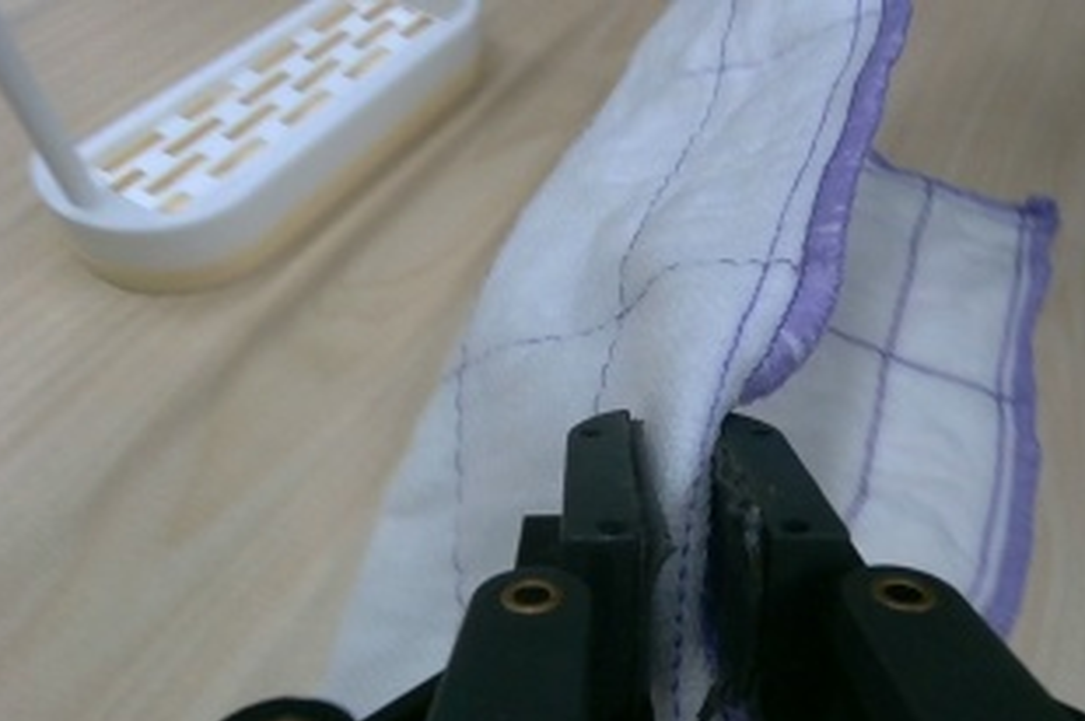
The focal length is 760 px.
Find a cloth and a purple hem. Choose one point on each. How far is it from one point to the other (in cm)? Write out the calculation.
Cloth: at (719, 204), depth: about 13.9 cm
Purple hem: at (824, 271), depth: about 12.1 cm
Offset across the image: about 2.1 cm
Depth offset = 13.9 - 12.1 = 1.8 cm
Distance = sqrt(offset across the image^2 + depth offset^2) = sqrt(2.1^2 + 1.8^2) = 2.8 cm
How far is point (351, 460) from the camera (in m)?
0.192
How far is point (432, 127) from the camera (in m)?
0.268
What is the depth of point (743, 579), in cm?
8.1
